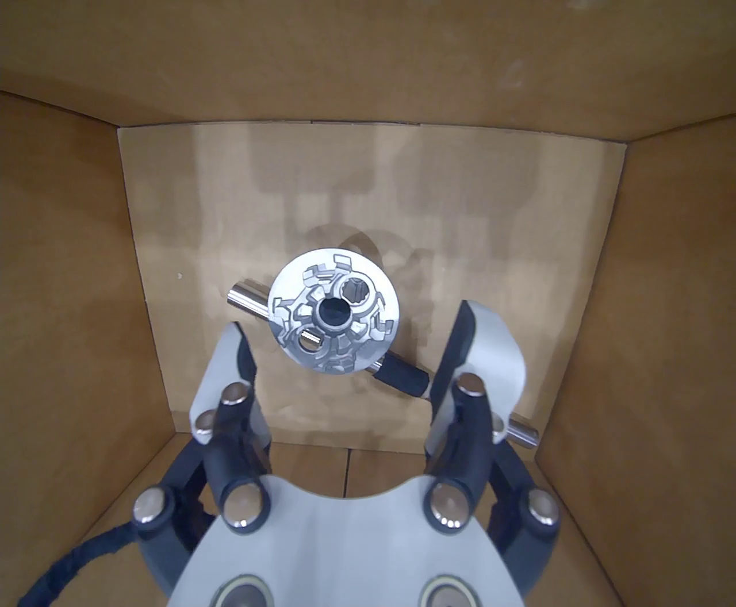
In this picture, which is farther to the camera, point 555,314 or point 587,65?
point 555,314

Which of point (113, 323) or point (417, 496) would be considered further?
point (113, 323)

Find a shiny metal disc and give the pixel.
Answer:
[334, 313]

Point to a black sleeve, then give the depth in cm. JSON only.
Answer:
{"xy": [403, 375], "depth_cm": 17.4}

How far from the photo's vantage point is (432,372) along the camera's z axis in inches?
7.42

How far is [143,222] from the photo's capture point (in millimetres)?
165

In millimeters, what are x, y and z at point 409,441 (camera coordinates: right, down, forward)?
(36, 100, 208)

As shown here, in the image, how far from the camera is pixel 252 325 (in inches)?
7.21

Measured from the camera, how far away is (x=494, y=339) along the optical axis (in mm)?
90

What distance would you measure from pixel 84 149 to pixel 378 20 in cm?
15.6

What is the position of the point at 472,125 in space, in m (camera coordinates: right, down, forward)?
(0.058, -0.093, 0.136)

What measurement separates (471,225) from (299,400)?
16.4 cm

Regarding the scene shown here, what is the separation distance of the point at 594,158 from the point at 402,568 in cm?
19.7

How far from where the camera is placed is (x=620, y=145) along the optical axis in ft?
0.445

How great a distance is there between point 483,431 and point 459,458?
1.0cm

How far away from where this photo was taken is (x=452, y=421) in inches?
3.01

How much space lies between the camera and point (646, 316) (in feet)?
0.426

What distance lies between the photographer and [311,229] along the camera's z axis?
0.161 metres

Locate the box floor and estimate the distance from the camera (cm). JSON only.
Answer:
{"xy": [189, 190], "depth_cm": 15.7}

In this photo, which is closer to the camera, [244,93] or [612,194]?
[244,93]
